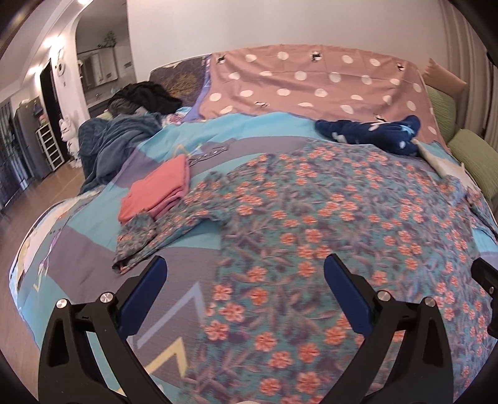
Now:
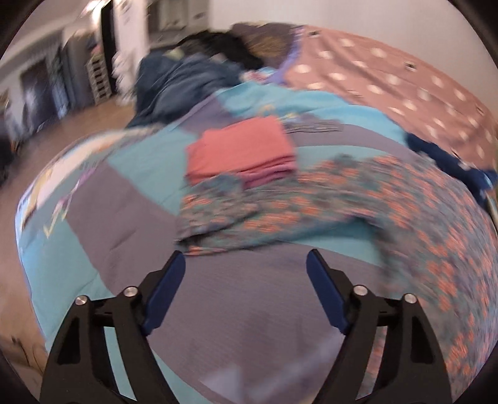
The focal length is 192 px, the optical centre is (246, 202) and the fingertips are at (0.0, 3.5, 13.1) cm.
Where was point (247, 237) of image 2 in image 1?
[146, 252]
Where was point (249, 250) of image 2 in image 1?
[146, 260]
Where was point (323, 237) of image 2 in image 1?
[181, 239]
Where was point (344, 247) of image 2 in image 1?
[195, 242]
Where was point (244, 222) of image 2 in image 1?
[148, 244]
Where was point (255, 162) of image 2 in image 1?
[157, 199]
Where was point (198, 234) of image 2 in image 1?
[123, 259]
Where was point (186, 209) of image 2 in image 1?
[118, 245]
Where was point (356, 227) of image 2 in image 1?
[207, 225]
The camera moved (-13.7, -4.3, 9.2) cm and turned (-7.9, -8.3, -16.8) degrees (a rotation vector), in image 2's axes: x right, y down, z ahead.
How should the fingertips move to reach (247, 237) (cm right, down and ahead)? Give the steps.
Match in image 1: (146, 252)
Lens distortion: too large to triangulate
Depth by eye ≈ 22.1 cm
Right of the camera = (x - centre x) * depth / focal length = (247 - 246) * 22.1 / 192 = 0.1 cm
Down from the camera = (y - centre y) * depth / focal length = (237 - 202) * 22.1 / 192 = 4.0 cm
From the fingertips = (right, down, depth) - fingertips = (0.1, 4.0, 22.1) - (0.0, 3.5, 13.1) = (0.1, 0.5, 9.0) cm
Between the fingers? no
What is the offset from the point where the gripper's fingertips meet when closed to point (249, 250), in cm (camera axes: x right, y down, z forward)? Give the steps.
Match in image 1: (146, 260)
Lens distortion: too large to triangulate
Depth by eye ≈ 20.6 cm
Right of the camera = (x - centre x) * depth / focal length = (249 - 246) * 20.6 / 192 = 0.3 cm
Down from the camera = (y - centre y) * depth / focal length = (250 - 202) * 20.6 / 192 = 5.2 cm
From the fingertips = (right, down, depth) - fingertips = (0.3, 5.2, 20.6) - (0.0, 3.5, 13.1) = (0.3, 1.7, 7.5) cm
Between the fingers? no
